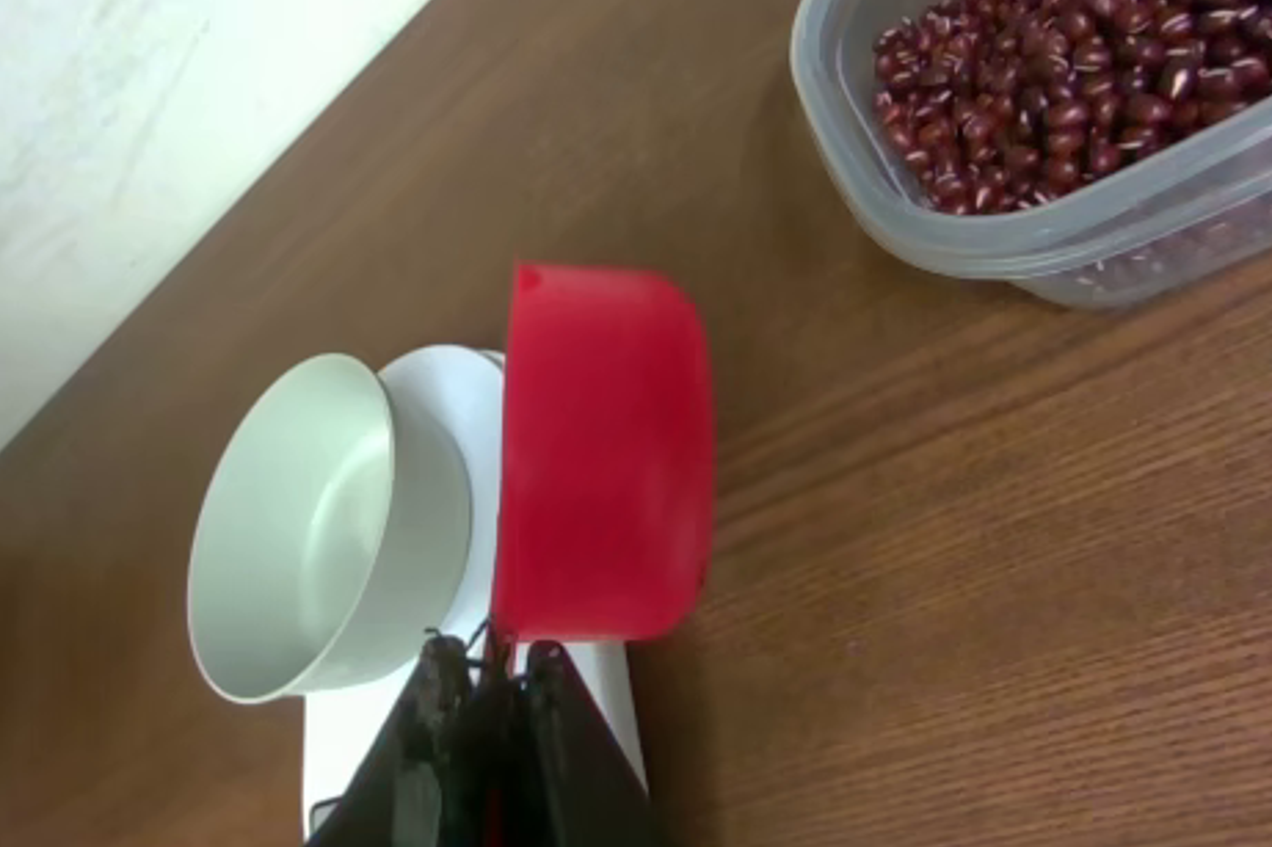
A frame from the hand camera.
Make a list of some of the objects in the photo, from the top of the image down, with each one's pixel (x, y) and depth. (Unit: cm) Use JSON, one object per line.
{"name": "red bean", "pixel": [1179, 78], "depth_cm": 18.4}
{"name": "red bean", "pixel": [1212, 84], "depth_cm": 18.0}
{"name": "red bean", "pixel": [1146, 108], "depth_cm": 18.7}
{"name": "white kitchen scale", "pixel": [459, 387], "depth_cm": 34.0}
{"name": "white cup", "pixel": [332, 531], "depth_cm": 35.9}

